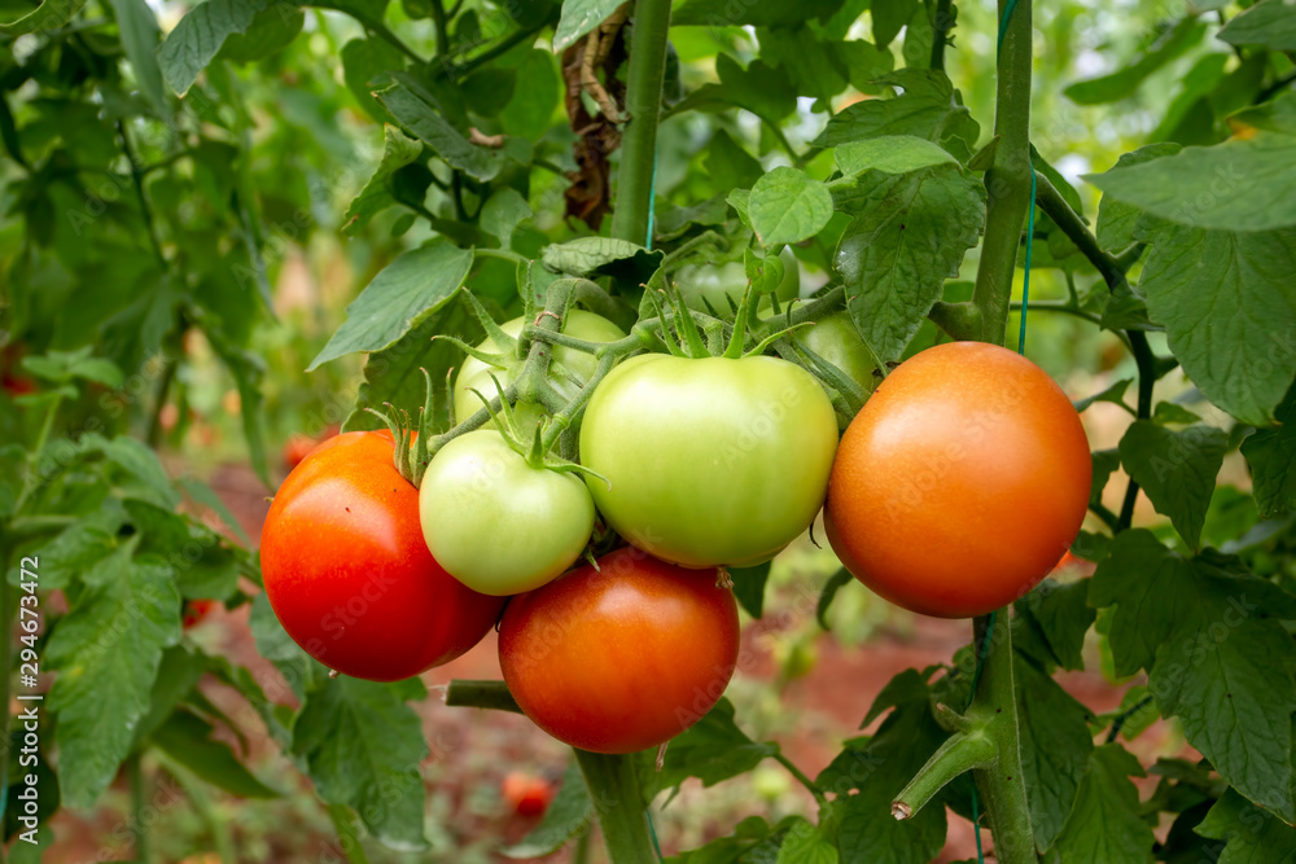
The reddish orange tomato at (959, 482) vs the green leaf at (109, 666), which is nearer the lens?

Looking at the reddish orange tomato at (959, 482) and the green leaf at (109, 666), what sits nearer the lens is the reddish orange tomato.

I'd like the distance from the camera to the small green tomato in background at (502, 516).

Seen from the camera, the small green tomato in background at (502, 516) lies at a depth of 39.7 centimetres.

Work out how far the tomato cluster is from the camera's viewpoint.

The tomato cluster lies at roughly 39.8 centimetres from the camera.

In the actual world, the small green tomato in background at (502, 516) is how far from the green leaf at (109, 666)?

A string stretched from the small green tomato in background at (502, 516) to the green leaf at (109, 666) would measure 29.9 centimetres.

the depth at the green unripe tomato at (708, 455)?

Judging by eye, the green unripe tomato at (708, 455) is 39.2 centimetres from the camera.

Length of the straight line joining the green unripe tomato at (708, 455) and the spot at (315, 623)?

Measured point to point, the green unripe tomato at (708, 455) and the spot at (315, 623) are 13.8 centimetres apart.

Is the spot at (998, 474) less than 60 centimetres out from the lens? Return a boolean.

true

Tell me the distance between the tomato cluster at (683, 520) and the spot at (1233, 375).

Measured in 3D, the distance from the tomato cluster at (683, 520) to the spot at (1233, 375) is 16.0 centimetres.

